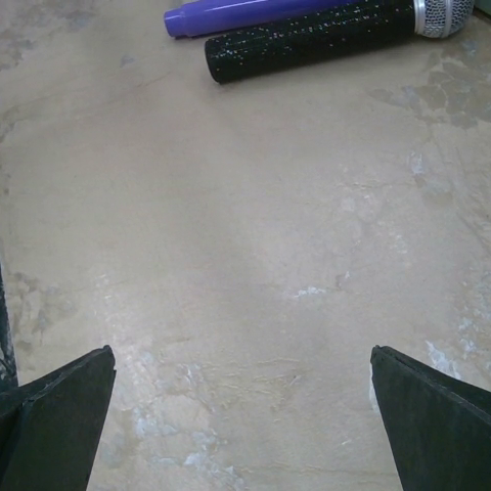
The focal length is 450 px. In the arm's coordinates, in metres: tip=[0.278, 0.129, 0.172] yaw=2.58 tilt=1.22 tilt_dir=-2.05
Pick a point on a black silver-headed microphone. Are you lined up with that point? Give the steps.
Black silver-headed microphone: at (354, 28)
Spot straight below the gripper: (297, 419)
Error right in the image ≈ 0.072 m
Error up in the image ≈ 0.311 m
Image right, in the arm's axes = (cos(yaw), sin(yaw)) = (cos(2.58), sin(2.58)) = (-0.846, 0.533)
Image up, in the arm's axes = (-sin(yaw), cos(yaw)) = (-0.533, -0.846)
Move = error right · image right + error up · image up = 0.072 · (-0.846, 0.533) + 0.311 · (-0.533, -0.846) = (-0.227, -0.225) m
Goal = tip + move = (0.278, 0.129) + (-0.227, -0.225) = (0.051, -0.096) m
Distance to move = √((-0.227)² + (-0.225)²) = 0.320 m
Lined up (within 0.02 m)? 0.320 ≥ 0.02, so no
